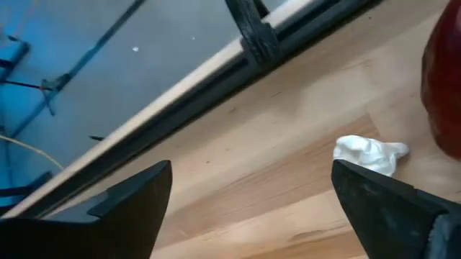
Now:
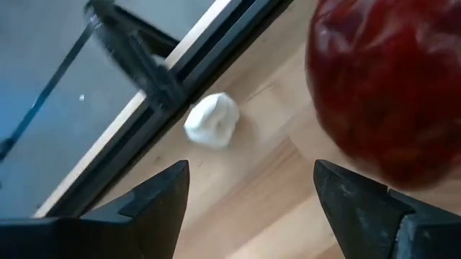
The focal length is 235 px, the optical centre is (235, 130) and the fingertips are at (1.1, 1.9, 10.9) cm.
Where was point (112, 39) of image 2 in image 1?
out of view
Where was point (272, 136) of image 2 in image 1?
[352, 111]
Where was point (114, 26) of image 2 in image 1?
out of view
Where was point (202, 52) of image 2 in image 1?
[305, 20]
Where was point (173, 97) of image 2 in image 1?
[271, 53]
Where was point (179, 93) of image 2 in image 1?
[279, 50]
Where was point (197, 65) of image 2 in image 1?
[297, 30]
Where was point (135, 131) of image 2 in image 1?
[224, 78]
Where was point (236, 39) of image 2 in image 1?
[337, 16]
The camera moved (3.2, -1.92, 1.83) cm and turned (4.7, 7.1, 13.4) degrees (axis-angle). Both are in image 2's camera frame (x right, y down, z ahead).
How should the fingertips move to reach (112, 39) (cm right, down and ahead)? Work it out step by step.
In image 1: out of view, so can't triangulate
Estimated depth ≈ 14.3 cm
Right of the camera = (x - centre x) · depth / focal length = (112 - 235) · 14.3 / 235 = -7.5 cm
Down from the camera = (y - centre y) · depth / focal length = (39 - 130) · 14.3 / 235 = -5.5 cm
From the fingertips = (right, down, depth) - fingertips = (-7.5, -5.5, 14.3) - (1.1, 1.9, 10.9) = (-8.6, -7.4, 3.4) cm
If I closed now, would that point be between the fingertips? no
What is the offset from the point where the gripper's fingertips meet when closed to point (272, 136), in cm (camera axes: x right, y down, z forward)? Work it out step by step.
In image 1: (352, 111)
Lens distortion: small
Corrected for the turn = (352, 111) rotated by (-4.7, -7.1, -13.4) degrees = (312, 109)
Shift in x = 312 - 272 = 40 px
Pixels from centre = 312 - 235 = 77 px
Depth = (focal length · move right - pixels from centre · move ahead) / shift = (235 · 3.2 - 77 · 1.83) / 40 = (752 - 140.91) / 40 = 611.09 / 40 = 15.3 cm
Right of the camera = (x - centre x) · depth / focal length = (272 - 235) · 15.3 / 235 = 2.4 cm
Down from the camera = (y - centre y) · depth / focal length = (136 - 130) · 15.3 / 235 = 0.4 cm
From the fingertips = (right, down, depth) - fingertips = (2.4, 0.4, 15.3) - (1.1, 1.9, 10.9) = (1.3, -1.5, 4.4) cm
If I closed now, would that point be between the fingertips? no
